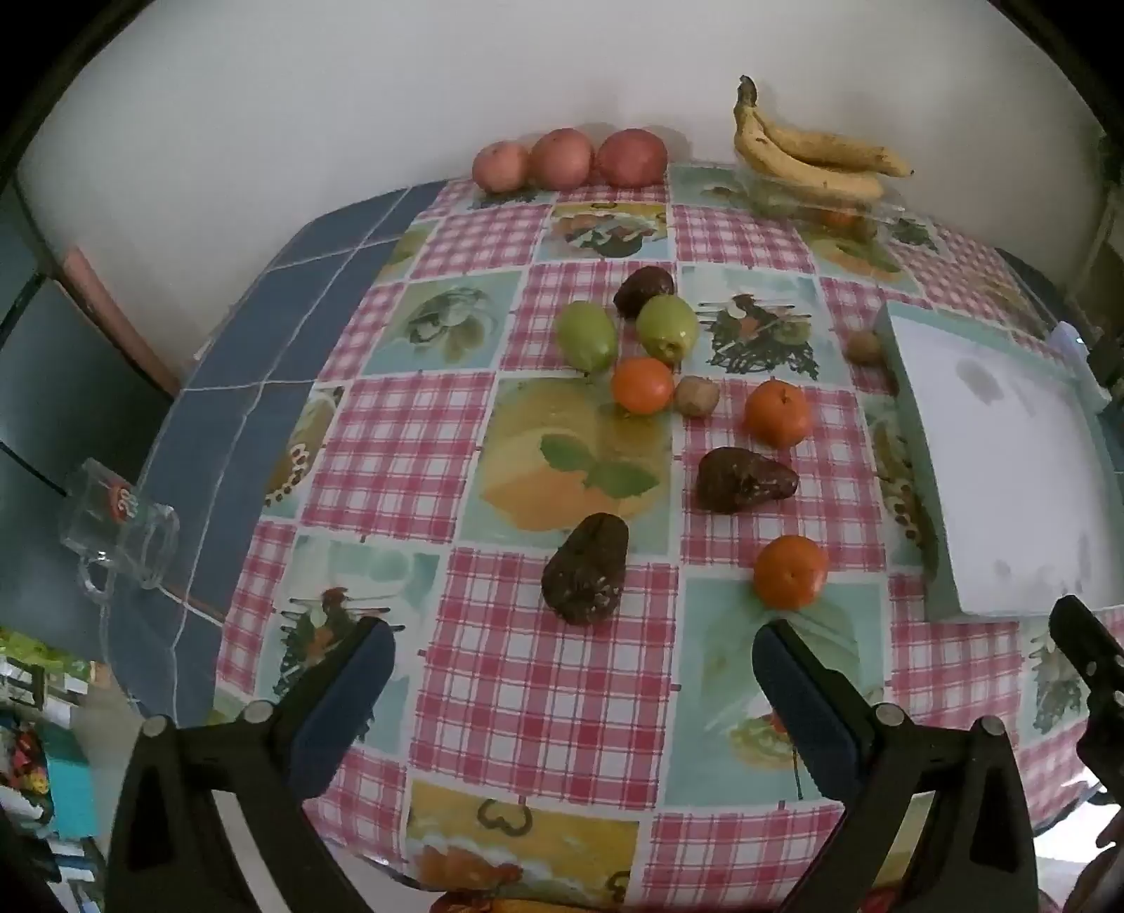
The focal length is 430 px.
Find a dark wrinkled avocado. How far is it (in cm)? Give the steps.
Position in the image: (583, 578)
Endpoints: (548, 561), (623, 574)
Apparent size = √((623 - 548)² + (574 - 561)²) = 76 px
Real size ≈ 3.5 cm
Distance from the camera = focal length · real size / apparent size = 430 · 3.5 / 76 = 19.8 cm
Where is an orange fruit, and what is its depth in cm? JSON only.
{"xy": [790, 572], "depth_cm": 17.8}
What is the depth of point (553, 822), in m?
0.162
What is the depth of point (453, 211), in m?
0.417
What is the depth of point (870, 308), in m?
0.272
